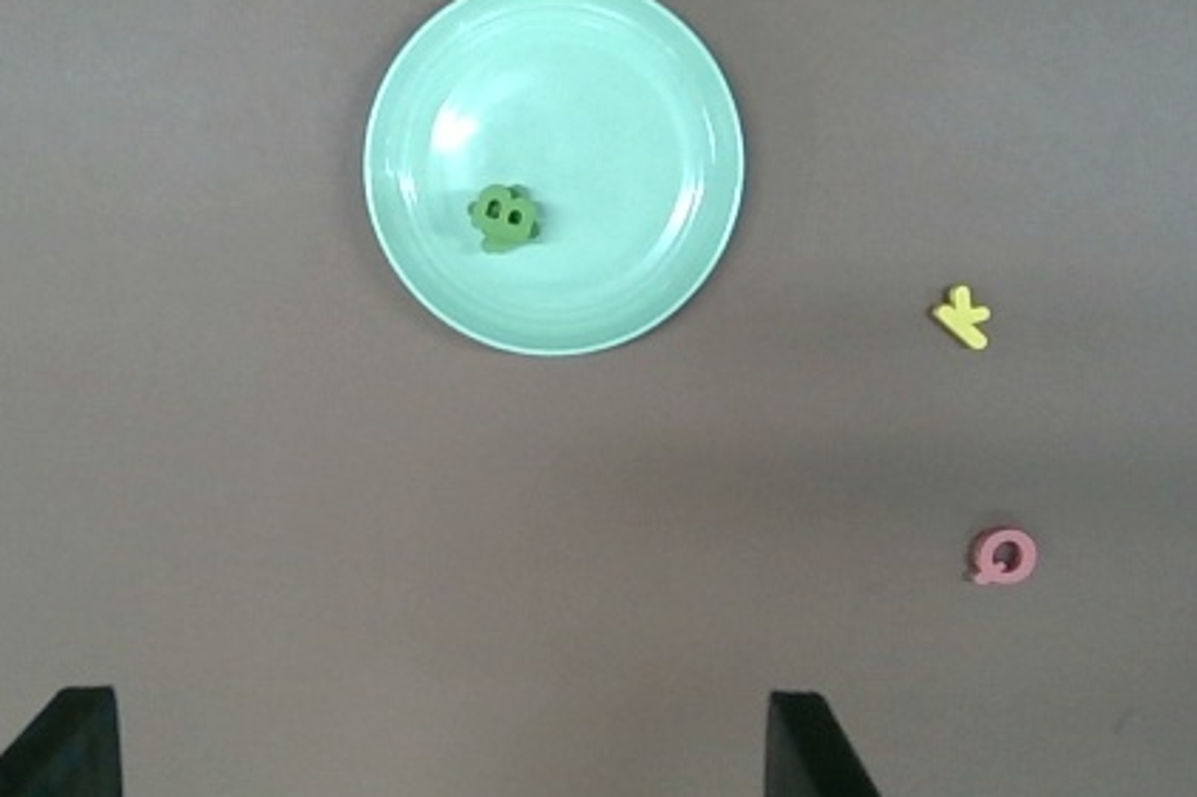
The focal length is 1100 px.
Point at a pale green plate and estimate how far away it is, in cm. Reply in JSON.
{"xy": [588, 72], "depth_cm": 59.1}
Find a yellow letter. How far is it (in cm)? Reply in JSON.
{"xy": [962, 319], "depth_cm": 60.7}
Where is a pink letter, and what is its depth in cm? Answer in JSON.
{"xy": [1005, 554], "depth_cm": 62.9}
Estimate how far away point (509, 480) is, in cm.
63.0
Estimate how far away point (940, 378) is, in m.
0.619
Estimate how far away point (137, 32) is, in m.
0.596
